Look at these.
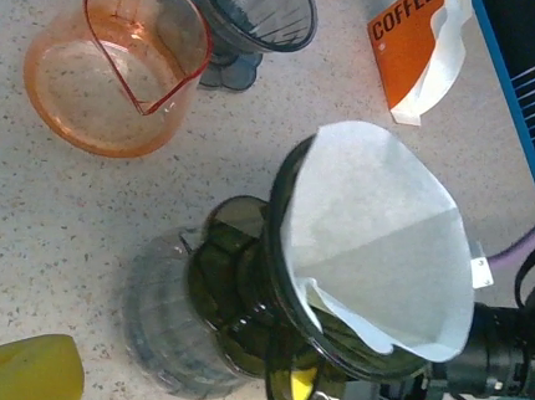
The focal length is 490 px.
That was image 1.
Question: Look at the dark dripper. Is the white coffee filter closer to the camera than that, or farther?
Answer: Farther

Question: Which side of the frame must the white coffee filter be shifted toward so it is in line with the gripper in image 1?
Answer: Left

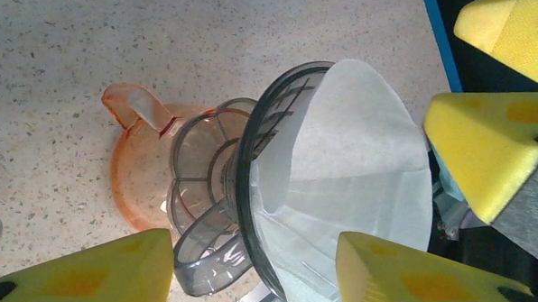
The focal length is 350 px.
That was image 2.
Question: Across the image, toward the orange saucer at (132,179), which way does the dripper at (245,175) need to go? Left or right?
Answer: Left

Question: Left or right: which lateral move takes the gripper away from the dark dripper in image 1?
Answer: Right

